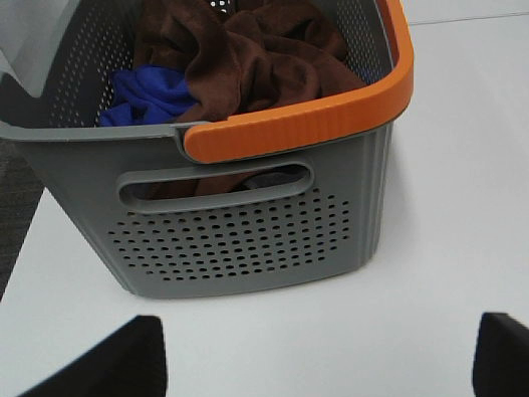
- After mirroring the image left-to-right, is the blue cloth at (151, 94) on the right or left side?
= right
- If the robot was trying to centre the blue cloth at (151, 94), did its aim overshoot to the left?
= no
